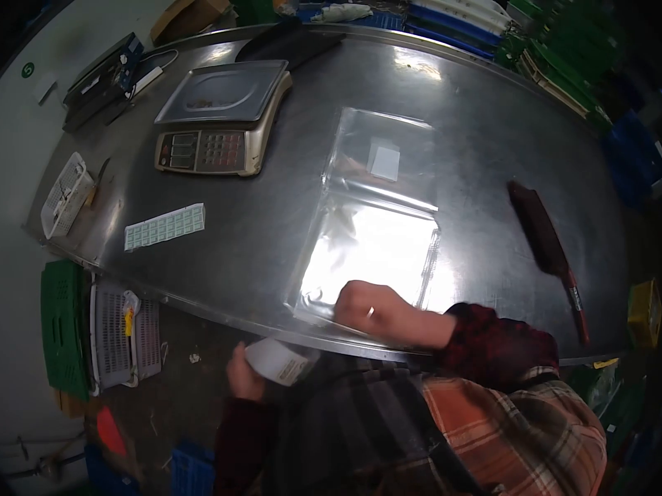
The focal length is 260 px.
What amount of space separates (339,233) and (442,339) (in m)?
0.31

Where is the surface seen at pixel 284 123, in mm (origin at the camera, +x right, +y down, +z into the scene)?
(-119, -333, 609)

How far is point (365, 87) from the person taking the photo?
654mm

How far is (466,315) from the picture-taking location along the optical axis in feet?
0.95

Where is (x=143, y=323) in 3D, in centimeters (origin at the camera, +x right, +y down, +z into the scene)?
(-98.9, 39.7, 103.0)

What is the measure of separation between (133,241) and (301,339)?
20.24 inches

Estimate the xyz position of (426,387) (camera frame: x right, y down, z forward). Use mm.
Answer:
(105, 150, 231)

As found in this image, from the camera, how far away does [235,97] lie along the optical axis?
0.52m

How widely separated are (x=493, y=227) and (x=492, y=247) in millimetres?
54

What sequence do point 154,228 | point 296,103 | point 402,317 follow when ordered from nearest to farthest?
point 402,317
point 154,228
point 296,103

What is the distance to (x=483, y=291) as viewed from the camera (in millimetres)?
493

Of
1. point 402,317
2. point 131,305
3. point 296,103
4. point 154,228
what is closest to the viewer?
point 402,317

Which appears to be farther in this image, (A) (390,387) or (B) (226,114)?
(B) (226,114)

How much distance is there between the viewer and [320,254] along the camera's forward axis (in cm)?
52.2

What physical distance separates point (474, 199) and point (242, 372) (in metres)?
0.63

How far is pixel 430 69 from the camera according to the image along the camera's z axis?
2.244 feet

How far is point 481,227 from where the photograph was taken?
534mm

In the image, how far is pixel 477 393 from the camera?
0.19 meters

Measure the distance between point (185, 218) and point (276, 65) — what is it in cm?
47.2

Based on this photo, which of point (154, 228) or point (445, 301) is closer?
point (445, 301)

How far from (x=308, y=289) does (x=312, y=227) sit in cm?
13.0

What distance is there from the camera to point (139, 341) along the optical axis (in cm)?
95.5

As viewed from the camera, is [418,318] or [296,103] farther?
[296,103]
